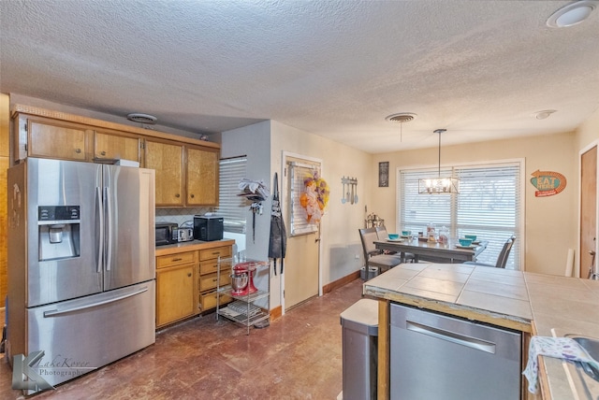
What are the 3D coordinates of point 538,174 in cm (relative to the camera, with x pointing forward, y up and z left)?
(392, 37, -343)

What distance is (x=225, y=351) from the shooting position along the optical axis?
256cm

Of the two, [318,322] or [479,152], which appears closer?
[318,322]

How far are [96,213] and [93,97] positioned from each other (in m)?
1.14

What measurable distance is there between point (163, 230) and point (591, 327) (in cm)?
338

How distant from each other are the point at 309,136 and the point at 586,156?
3302 mm

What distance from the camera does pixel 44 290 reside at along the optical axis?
79.4 inches

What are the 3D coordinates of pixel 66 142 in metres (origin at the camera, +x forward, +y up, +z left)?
(2.58, 0.54, 2.20)

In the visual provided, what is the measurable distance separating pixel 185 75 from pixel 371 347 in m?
2.29

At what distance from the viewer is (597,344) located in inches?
37.7

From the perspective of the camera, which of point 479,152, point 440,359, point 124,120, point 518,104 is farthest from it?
point 479,152

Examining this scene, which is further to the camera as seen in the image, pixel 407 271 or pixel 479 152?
pixel 479 152

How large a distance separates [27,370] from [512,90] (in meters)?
4.40

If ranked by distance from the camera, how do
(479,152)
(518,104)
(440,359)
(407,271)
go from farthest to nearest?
1. (479,152)
2. (518,104)
3. (407,271)
4. (440,359)

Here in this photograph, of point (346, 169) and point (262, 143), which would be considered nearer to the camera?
point (262, 143)

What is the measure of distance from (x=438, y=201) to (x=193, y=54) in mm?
4375

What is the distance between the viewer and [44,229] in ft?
6.75

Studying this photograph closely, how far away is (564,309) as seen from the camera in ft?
3.91

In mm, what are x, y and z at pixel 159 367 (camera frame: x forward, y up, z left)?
(2320, -1429, 1190)

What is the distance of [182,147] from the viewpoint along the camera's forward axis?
3.43m

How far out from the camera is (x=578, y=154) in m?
3.48

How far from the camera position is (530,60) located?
184 centimetres

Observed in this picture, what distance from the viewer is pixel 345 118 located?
3.16 m
